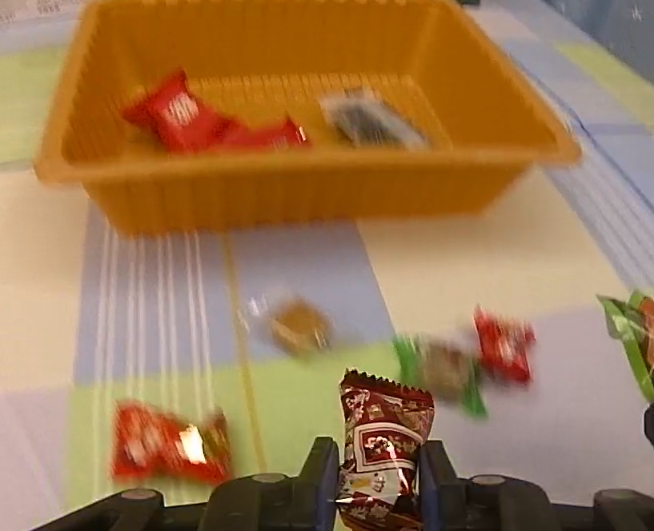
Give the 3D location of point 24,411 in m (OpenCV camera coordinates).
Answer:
(-0.131, 0.060, 0.228)

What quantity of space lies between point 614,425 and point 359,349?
4.99 inches

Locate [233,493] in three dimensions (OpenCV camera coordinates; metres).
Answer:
(-0.016, 0.038, 0.094)

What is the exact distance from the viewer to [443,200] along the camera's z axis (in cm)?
32.8

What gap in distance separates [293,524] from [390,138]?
296 mm

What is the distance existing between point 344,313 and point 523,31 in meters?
0.474

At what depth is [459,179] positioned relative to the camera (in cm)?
31.2

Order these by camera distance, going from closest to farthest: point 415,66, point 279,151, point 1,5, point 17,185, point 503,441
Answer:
1. point 503,441
2. point 279,151
3. point 17,185
4. point 415,66
5. point 1,5

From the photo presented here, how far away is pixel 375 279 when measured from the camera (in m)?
0.305

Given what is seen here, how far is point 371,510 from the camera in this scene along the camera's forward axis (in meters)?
0.135

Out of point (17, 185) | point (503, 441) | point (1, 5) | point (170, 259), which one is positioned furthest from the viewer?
point (1, 5)

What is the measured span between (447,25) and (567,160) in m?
0.177

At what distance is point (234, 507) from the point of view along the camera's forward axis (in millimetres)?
88

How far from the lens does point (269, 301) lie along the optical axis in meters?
0.287

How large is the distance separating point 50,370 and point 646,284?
1.078ft

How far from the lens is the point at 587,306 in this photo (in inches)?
12.02

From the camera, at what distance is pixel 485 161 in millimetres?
286

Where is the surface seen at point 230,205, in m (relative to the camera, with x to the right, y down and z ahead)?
(-0.049, -0.030, 0.299)

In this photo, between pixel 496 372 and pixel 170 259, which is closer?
pixel 496 372

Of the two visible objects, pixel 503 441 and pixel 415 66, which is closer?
pixel 503 441

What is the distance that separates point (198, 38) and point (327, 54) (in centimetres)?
9.7

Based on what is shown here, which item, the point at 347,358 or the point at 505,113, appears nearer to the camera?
the point at 347,358

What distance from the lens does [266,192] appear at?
11.58 inches
